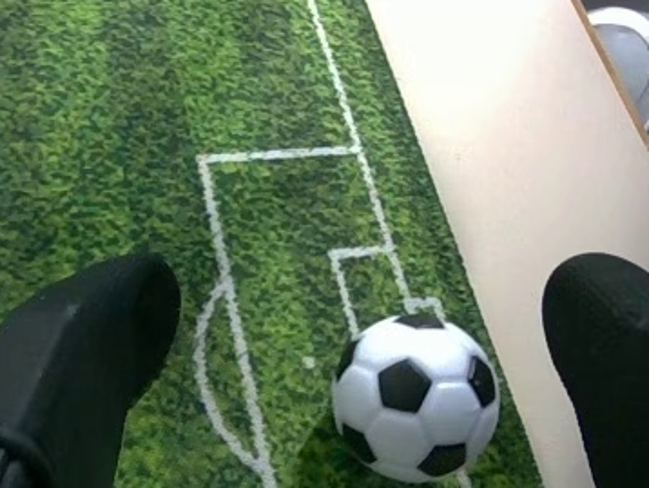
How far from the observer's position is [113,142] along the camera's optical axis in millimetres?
118

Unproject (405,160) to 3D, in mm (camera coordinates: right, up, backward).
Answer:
(14, 15, -130)

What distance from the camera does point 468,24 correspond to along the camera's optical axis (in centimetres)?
15.3

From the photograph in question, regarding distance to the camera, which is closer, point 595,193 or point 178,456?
point 178,456

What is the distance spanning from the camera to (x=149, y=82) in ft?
0.411

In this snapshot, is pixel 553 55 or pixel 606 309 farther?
pixel 553 55

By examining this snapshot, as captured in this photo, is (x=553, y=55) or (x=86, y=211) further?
(x=553, y=55)

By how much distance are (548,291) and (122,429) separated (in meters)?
0.064

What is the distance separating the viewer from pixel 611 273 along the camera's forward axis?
0.095 metres

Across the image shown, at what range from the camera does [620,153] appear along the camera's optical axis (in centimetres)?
14.5

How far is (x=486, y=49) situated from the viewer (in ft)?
0.494

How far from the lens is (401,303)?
0.379 ft

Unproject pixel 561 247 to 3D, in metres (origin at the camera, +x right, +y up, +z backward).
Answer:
(0.043, -0.001, -0.130)

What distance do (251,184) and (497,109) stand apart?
5.5cm

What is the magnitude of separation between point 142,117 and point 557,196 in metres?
0.077

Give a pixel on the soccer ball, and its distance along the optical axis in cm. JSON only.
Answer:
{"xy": [417, 394], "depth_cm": 8.6}

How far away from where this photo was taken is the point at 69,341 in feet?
0.252
